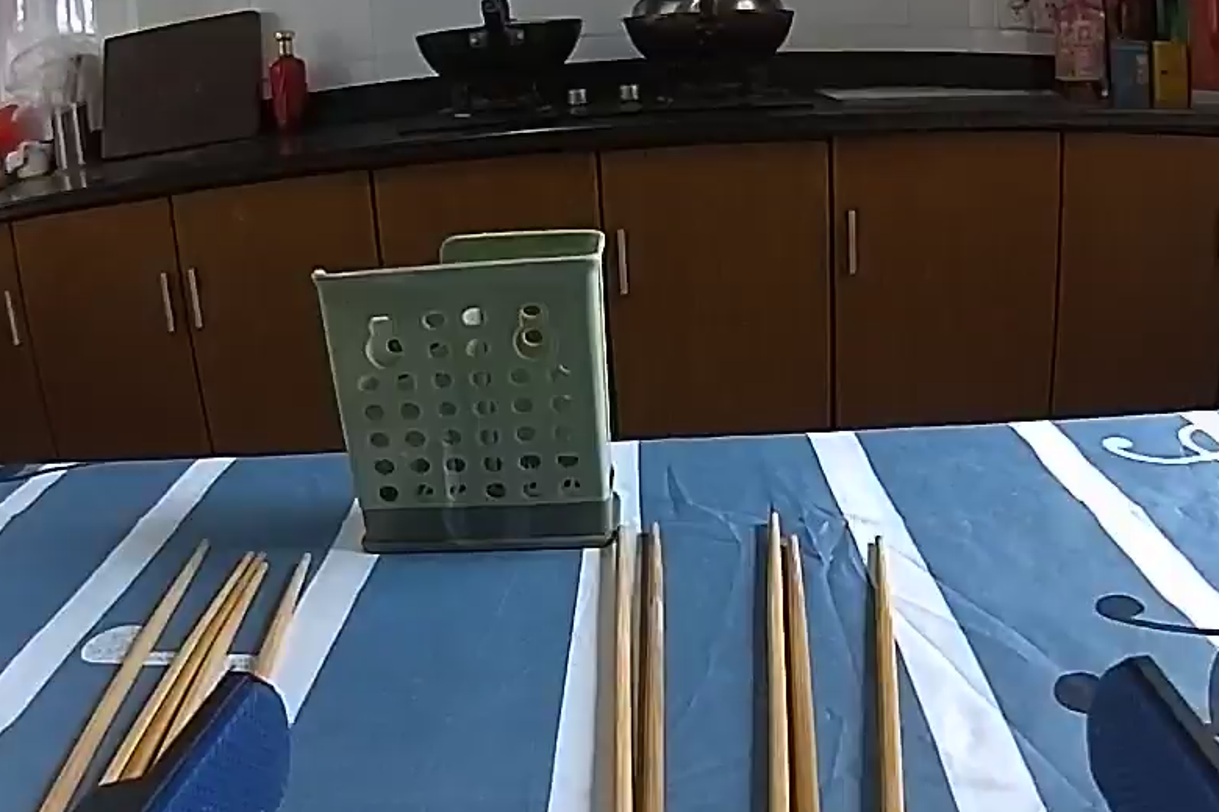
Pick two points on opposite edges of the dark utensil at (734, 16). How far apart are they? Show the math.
True size ≈ 30.8 cm
Edge pixels: (627, 16), (793, 16)
Apparent size = 793 − 627 = 166 px
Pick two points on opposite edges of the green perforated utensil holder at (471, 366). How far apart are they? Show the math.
True size ≈ 13.1 cm
Edge pixels: (337, 398), (607, 385)
Apparent size = √((607 − 337)² + (398 − 385)²) = 270 px
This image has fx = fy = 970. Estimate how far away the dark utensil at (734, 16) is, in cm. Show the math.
Distance = focal length × true size / apparent size = 970 × 30.8 / 166 = 180.0 cm
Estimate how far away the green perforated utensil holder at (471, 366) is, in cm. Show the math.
Distance = focal length × true size / apparent size = 970 × 13.1 / 270 = 47.1 cm
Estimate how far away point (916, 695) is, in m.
0.346
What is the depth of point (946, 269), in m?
1.632
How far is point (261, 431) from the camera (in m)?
1.655
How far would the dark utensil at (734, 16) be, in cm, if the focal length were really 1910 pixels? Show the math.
Distance = focal length × true size / apparent size = 1910 × 30.8 / 166 = 354.4 cm
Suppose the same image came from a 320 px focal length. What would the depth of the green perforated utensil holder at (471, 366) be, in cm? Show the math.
Distance = focal length × true size / apparent size = 320 × 13.1 / 270 = 15.5 cm
